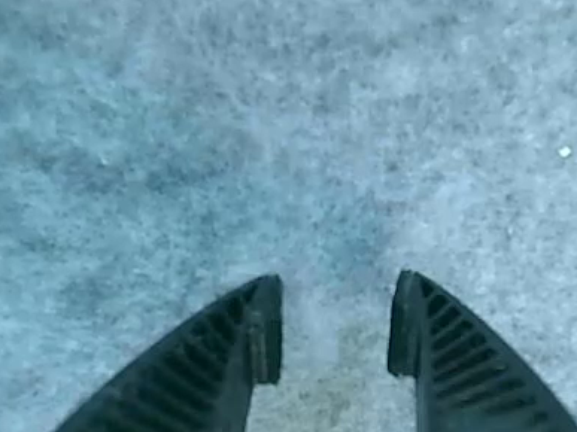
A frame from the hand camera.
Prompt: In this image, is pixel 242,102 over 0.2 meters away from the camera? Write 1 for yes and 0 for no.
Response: 0

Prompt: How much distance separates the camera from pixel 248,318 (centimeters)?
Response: 11.1 centimeters.

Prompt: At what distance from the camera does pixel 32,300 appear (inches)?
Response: 4.9 inches.

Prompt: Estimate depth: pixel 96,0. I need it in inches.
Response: 4.4 inches.

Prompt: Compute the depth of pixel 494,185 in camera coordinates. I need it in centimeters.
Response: 12.2 centimeters.

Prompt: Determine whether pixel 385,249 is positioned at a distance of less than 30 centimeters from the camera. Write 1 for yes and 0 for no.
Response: 1

